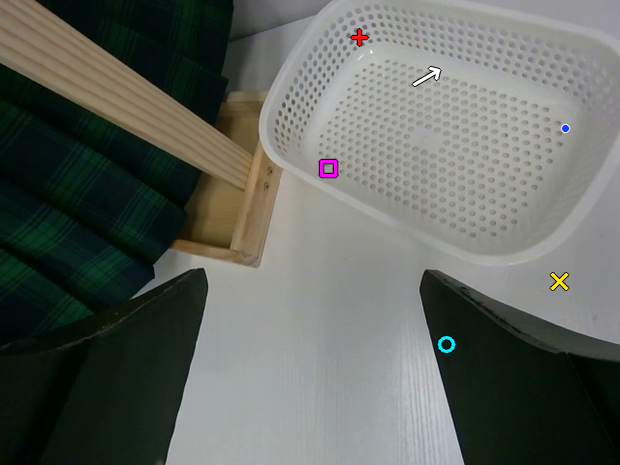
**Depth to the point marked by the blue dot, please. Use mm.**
372mm

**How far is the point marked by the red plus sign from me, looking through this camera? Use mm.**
479mm

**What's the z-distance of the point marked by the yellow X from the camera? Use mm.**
379mm

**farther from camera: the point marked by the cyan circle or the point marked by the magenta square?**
the point marked by the magenta square

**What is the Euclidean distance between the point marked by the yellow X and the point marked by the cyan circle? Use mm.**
336mm

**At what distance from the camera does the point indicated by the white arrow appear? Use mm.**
448mm

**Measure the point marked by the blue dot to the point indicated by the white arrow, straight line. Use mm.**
161mm

